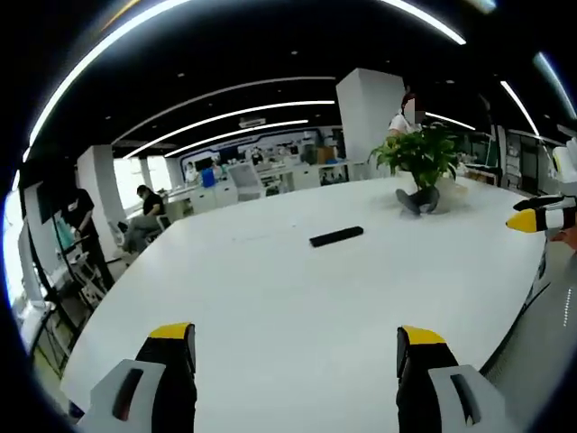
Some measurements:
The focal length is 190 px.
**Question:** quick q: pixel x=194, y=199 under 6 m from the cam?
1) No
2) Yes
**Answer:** 2)

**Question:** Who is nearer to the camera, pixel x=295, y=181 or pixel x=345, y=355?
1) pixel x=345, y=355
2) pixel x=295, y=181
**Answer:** 1)

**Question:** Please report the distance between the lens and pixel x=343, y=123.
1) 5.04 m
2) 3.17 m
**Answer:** 2)

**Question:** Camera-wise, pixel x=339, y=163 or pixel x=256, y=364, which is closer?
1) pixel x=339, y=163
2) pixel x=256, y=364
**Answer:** 2)

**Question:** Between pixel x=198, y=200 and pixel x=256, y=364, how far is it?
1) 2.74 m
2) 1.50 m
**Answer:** 1)

